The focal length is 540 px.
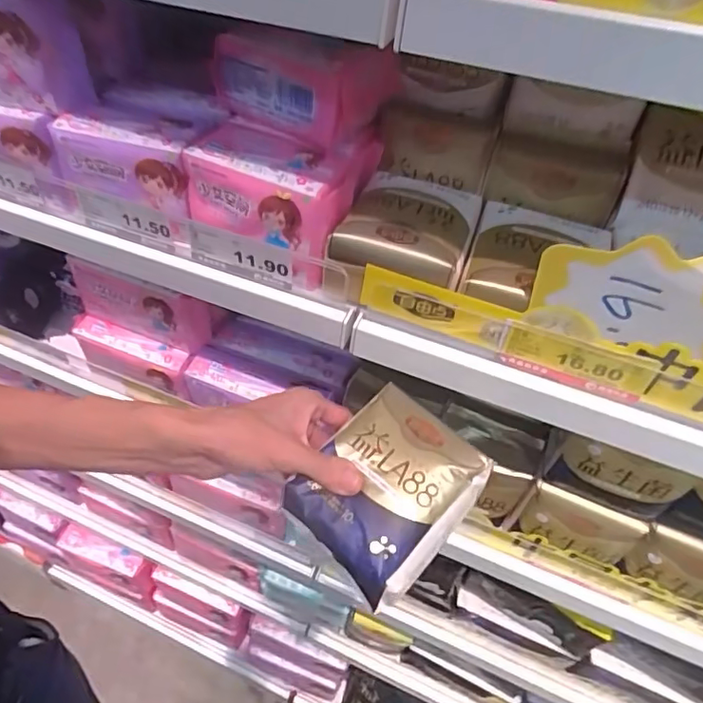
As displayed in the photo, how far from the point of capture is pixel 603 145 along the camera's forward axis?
382mm

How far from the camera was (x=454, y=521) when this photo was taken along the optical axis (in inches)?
14.59

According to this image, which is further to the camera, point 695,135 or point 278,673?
point 278,673

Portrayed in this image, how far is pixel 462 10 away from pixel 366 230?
16.0cm

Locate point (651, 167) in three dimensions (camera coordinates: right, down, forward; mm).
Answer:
(203, -127, 376)

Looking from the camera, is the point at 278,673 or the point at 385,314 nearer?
the point at 385,314

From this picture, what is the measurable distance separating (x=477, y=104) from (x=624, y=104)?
9.8 cm

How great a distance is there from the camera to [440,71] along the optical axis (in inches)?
15.43

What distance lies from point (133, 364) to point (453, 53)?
0.467 metres

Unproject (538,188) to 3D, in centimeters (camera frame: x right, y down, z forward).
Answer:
(13.6, -12.1, 40.1)

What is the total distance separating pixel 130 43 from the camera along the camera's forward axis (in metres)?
0.466

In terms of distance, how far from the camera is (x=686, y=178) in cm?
37.2

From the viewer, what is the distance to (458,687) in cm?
87.5

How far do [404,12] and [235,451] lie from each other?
27.3cm

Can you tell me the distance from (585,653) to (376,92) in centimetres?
62.1

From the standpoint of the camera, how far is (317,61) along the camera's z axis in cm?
35.8

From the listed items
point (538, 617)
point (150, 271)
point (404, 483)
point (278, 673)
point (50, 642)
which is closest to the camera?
point (404, 483)

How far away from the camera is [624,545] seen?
491 millimetres

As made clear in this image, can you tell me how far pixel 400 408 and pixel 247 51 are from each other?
28.2 centimetres

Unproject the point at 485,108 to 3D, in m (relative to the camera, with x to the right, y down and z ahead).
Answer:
(0.100, -0.183, 0.402)

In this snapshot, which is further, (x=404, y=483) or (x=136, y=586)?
(x=136, y=586)

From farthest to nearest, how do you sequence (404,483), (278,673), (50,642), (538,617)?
(278,673)
(538,617)
(50,642)
(404,483)

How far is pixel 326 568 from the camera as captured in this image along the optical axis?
770 millimetres
